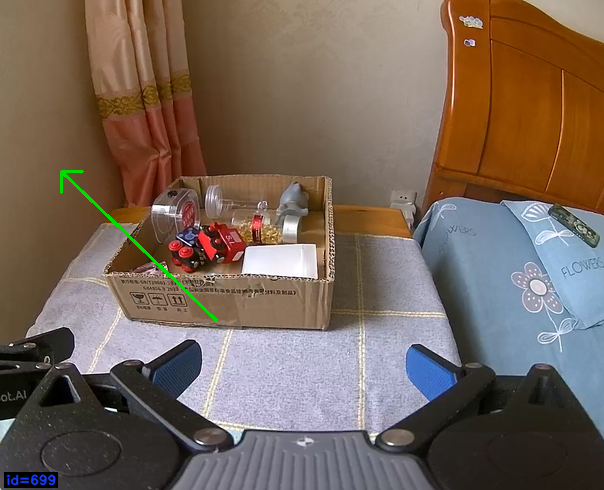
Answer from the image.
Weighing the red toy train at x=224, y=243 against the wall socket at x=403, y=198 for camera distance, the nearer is the red toy train.
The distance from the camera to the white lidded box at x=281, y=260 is 0.357 meters.
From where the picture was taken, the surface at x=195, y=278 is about 0.300 meters away.
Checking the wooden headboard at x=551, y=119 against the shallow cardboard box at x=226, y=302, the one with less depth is the shallow cardboard box.
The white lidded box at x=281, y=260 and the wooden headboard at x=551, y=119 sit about 0.863 meters from each other.
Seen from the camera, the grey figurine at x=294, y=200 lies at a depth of 0.469 meters.
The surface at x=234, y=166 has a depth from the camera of 1.067 meters.
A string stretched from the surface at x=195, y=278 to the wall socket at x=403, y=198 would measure 0.905 meters.
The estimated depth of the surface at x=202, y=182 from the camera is 0.503 meters.
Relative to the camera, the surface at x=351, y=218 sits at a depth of 0.534 meters.
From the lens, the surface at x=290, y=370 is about 0.305 meters away.
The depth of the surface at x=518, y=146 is 0.697 meters.
